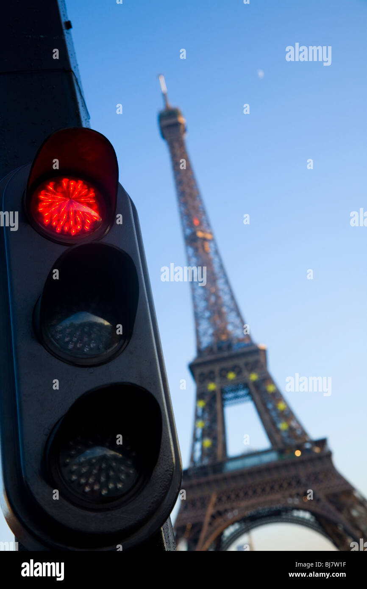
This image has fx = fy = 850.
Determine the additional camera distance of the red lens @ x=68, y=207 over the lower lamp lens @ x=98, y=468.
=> 0.176 metres.
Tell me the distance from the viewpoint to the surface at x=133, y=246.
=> 1.201 metres.
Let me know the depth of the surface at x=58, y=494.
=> 0.985 metres.
